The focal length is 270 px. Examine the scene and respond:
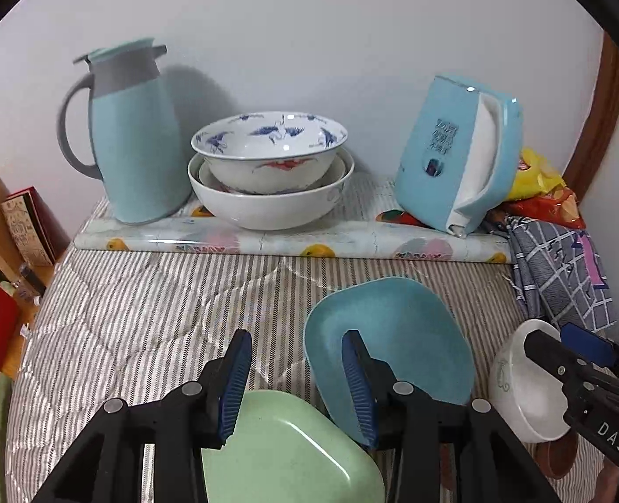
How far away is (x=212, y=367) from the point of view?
0.084 meters

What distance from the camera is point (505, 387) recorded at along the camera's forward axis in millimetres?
155

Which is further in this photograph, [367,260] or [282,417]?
[367,260]

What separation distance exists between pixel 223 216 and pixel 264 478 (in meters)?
0.245

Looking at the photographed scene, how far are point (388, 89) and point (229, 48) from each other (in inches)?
9.27

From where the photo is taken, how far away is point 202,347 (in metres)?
0.219

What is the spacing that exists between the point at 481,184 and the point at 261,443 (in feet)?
1.059

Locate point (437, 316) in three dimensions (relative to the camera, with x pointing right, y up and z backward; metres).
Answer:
(0.123, -0.060, -0.232)

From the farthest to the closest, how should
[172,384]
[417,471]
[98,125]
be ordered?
1. [98,125]
2. [172,384]
3. [417,471]

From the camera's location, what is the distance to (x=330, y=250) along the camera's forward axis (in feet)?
0.933

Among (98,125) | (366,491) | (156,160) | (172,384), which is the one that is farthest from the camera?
(156,160)

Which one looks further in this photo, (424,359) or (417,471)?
(424,359)

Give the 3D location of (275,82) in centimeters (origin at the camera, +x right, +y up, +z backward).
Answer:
(-4.5, 24.1, -32.8)

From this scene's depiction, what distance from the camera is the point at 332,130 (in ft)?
1.041

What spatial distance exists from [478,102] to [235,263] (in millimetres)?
328

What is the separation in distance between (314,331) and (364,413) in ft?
0.487

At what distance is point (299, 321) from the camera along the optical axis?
0.246 m

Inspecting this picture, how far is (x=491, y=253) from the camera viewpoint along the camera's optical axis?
0.296 metres

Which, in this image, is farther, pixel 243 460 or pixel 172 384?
pixel 172 384

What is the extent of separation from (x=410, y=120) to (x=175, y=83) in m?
0.361

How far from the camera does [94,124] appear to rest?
0.211 metres

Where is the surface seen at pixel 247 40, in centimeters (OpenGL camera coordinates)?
(-7.9, 29.1, -27.9)

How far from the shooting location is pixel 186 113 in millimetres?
343
